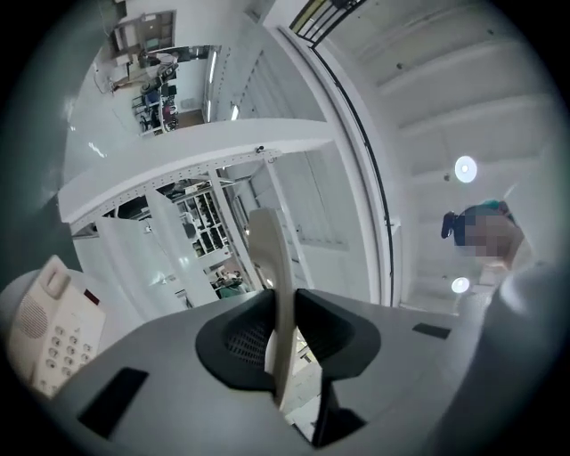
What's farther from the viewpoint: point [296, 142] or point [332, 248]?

Point [332, 248].

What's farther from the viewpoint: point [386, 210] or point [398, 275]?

Point [398, 275].

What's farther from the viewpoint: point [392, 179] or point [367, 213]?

Point [392, 179].

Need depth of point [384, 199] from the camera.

Approx. 212 centimeters.

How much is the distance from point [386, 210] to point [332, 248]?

Approx. 131 centimeters.

